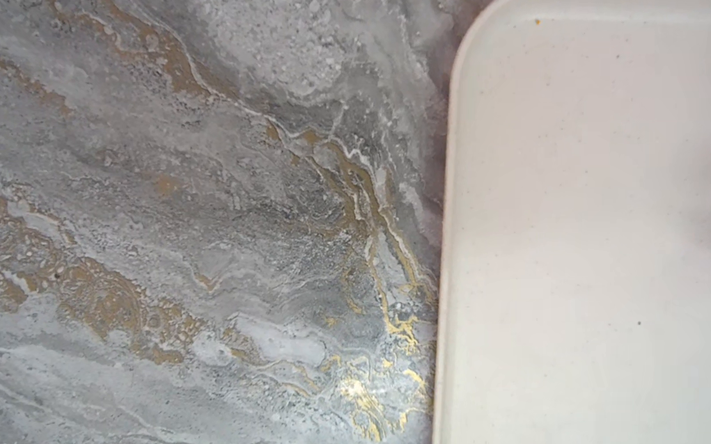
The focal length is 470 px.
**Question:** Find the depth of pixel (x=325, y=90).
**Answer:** 18.4 centimetres.

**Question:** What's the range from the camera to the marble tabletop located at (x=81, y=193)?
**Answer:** 19.5 centimetres.

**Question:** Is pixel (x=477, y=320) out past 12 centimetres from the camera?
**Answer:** Yes.

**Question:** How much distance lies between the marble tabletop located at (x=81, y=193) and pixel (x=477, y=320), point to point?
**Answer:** 16.5 centimetres.

